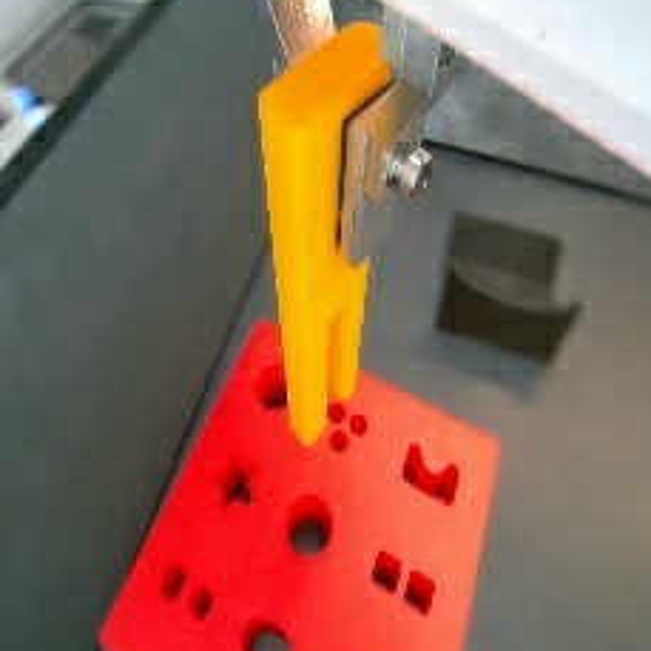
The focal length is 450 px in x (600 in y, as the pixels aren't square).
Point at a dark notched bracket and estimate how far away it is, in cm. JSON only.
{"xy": [498, 282], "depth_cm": 49.7}
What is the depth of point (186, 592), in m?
0.321
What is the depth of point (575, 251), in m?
0.523
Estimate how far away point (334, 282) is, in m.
0.161
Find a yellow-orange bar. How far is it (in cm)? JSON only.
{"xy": [305, 112], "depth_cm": 11.1}
